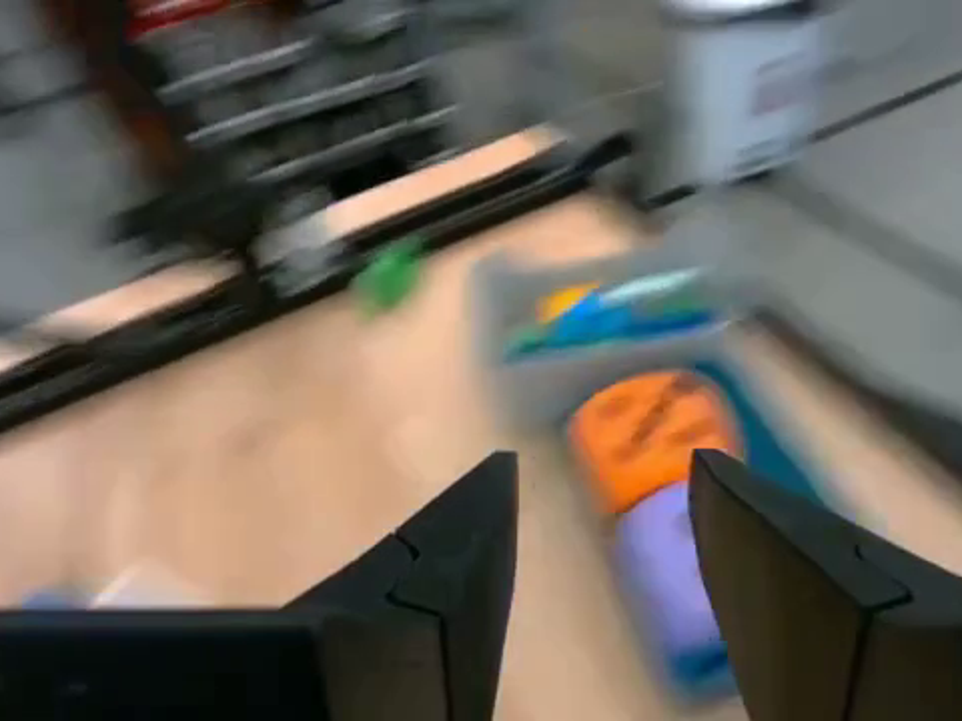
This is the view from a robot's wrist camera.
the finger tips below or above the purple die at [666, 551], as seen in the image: above
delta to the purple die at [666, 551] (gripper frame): 0.054 m right; 0.147 m down; 0.175 m forward
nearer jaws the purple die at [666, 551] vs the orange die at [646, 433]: the purple die
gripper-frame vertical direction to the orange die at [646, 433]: down
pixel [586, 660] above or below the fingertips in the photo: below
